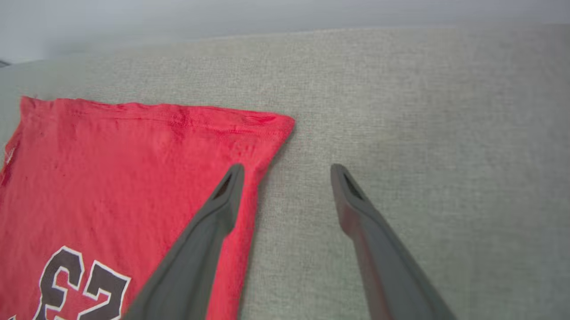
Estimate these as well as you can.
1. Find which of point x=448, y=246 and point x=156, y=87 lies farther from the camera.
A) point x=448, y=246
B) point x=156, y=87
B)
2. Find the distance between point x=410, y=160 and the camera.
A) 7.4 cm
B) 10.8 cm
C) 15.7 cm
C)
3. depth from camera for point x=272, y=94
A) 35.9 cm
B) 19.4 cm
B)
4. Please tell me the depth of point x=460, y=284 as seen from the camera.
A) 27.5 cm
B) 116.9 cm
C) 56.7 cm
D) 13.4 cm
D)
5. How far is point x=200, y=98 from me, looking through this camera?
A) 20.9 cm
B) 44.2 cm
A)
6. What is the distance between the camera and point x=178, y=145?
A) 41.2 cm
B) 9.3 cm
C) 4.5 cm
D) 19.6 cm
D)
